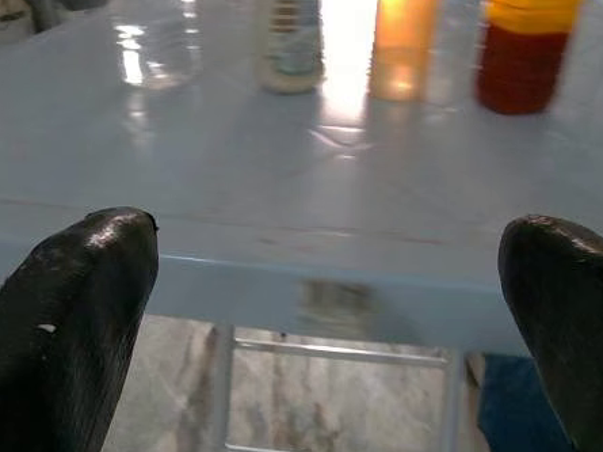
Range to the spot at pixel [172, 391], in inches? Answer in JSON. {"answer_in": 42.8}
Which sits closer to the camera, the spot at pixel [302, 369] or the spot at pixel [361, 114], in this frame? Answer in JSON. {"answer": "spot at pixel [361, 114]"}
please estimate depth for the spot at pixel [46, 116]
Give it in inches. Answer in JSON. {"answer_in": 15.6}
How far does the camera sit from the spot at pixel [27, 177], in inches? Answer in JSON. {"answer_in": 12.5}
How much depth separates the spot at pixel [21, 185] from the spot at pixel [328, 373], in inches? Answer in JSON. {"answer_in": 30.5}
